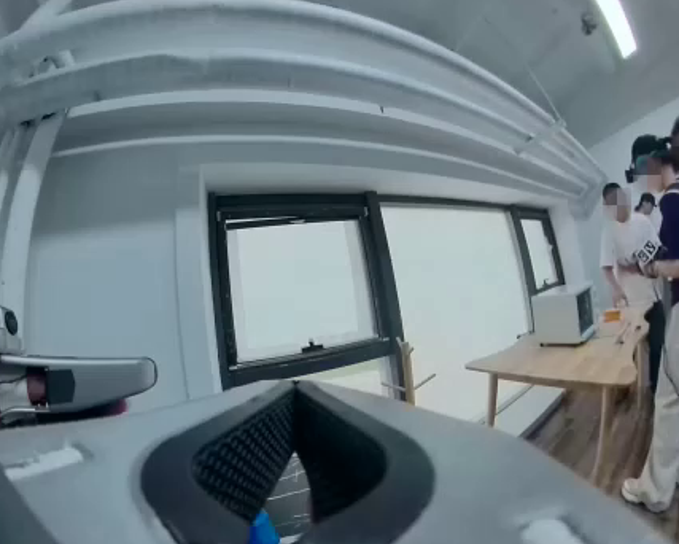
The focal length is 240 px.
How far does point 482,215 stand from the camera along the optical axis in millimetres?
2046

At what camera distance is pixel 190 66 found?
538 millimetres

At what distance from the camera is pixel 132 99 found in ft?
1.915

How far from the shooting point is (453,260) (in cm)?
175.8

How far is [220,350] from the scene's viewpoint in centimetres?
96.4

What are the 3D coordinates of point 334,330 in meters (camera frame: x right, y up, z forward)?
(-0.022, -0.322, 1.310)

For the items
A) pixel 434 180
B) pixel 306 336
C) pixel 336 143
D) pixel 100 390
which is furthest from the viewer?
pixel 434 180

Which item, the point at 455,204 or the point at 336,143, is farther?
the point at 455,204

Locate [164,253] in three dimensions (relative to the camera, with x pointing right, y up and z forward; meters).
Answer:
(-0.624, 0.062, 0.714)

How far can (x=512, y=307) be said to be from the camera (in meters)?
2.010

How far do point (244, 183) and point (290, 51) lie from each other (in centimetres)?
62.1

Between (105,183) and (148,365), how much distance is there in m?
1.028

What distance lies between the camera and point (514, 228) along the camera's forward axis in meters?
2.194

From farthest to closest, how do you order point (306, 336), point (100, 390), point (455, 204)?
point (455, 204), point (306, 336), point (100, 390)

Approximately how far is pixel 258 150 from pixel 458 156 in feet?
4.395

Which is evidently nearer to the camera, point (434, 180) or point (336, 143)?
point (336, 143)

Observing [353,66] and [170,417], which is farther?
[353,66]

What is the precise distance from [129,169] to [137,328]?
2.115 ft

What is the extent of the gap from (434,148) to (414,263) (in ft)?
2.464

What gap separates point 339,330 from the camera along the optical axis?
1.322m

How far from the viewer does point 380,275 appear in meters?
1.356

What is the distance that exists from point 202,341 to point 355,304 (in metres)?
0.870

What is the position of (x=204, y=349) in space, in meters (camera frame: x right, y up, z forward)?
(-0.451, -0.270, 0.711)
